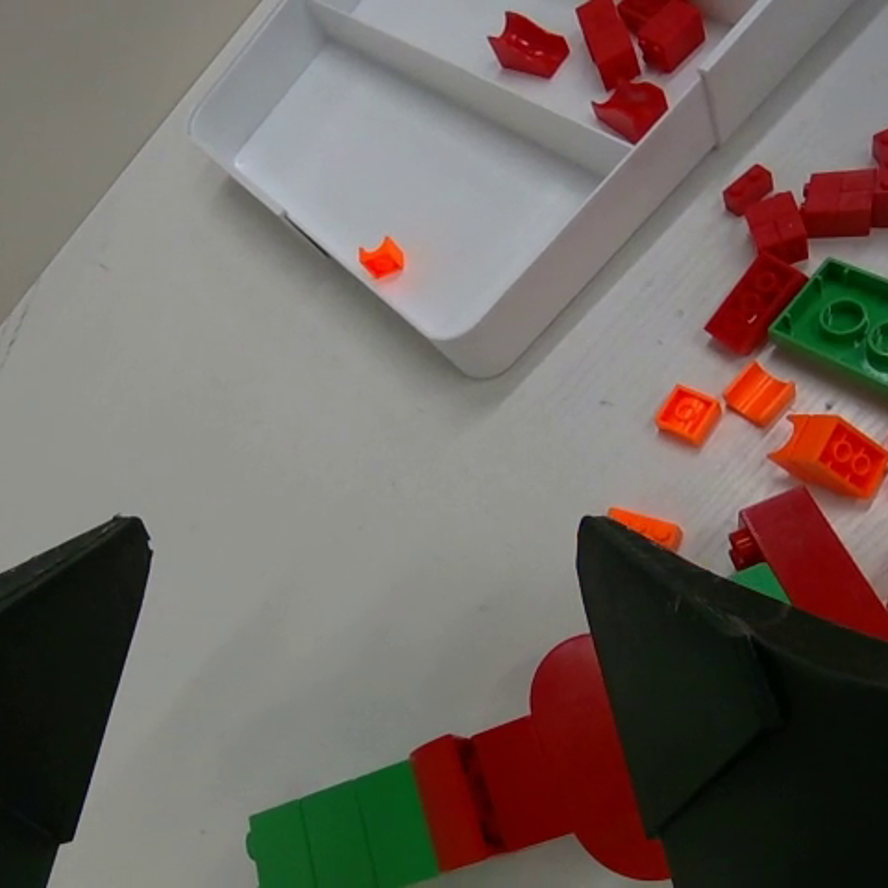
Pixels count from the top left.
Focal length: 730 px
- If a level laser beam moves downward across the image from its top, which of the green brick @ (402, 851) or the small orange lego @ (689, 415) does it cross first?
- the small orange lego
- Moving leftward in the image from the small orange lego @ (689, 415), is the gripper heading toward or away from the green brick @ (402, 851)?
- toward
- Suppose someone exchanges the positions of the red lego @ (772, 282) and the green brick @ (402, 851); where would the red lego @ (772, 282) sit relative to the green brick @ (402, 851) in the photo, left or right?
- left
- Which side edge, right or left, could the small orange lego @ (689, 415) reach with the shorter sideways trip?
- right
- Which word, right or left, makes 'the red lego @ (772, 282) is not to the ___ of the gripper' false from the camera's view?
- right
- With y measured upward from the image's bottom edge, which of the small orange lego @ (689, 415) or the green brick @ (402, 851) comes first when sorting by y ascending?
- the green brick
